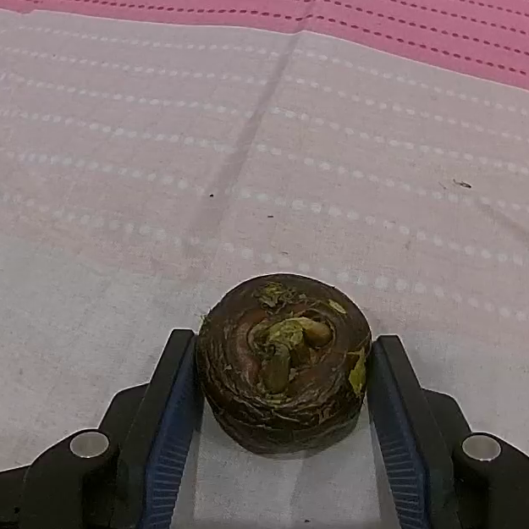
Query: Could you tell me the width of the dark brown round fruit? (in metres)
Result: 0.037m
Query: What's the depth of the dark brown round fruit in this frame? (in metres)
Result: 0.106m
